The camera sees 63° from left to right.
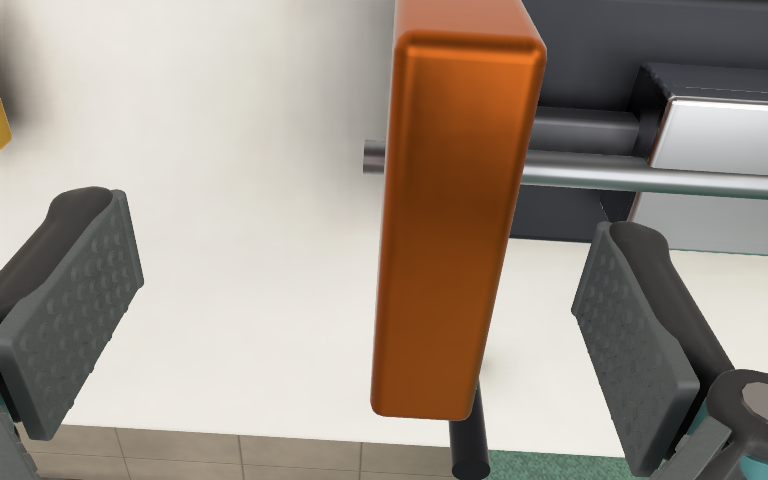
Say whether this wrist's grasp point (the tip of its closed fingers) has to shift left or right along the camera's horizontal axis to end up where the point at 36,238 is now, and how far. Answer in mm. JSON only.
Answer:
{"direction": "left", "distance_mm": 58}

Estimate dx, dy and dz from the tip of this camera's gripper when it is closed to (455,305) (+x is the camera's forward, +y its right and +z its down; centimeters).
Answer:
(0.9, 2.1, 1.3)

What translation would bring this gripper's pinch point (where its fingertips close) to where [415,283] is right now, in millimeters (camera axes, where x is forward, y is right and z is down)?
(5, 12, 8)

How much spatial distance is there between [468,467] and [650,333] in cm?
17.4

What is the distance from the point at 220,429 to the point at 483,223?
26.3 cm

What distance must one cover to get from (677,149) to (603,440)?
0.217m

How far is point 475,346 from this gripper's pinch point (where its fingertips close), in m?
0.040

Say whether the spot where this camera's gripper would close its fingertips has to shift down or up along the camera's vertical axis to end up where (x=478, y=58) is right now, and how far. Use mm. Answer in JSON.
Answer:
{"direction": "up", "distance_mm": 34}

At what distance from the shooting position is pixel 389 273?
0.140 meters

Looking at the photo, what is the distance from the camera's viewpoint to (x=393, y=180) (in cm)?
12.7

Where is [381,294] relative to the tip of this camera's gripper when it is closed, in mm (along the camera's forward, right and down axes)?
(9, 4, 10)

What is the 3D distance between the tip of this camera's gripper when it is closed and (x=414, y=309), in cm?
2.1

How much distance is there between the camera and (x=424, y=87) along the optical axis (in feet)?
0.375

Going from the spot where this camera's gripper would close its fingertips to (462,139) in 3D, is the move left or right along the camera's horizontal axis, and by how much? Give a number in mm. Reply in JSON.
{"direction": "right", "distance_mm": 20}

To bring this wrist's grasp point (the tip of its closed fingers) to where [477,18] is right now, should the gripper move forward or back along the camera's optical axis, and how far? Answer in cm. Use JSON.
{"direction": "back", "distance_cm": 1.8}

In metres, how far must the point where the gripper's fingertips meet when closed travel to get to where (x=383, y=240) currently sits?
0.005

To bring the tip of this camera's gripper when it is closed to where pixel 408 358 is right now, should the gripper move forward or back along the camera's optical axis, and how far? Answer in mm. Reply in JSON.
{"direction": "forward", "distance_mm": 19}

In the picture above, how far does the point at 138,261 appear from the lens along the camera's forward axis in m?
0.136

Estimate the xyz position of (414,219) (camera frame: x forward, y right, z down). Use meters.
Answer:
(0.131, 0.006, -0.004)

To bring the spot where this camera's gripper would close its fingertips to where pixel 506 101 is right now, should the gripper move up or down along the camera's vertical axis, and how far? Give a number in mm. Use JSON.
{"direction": "up", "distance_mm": 28}
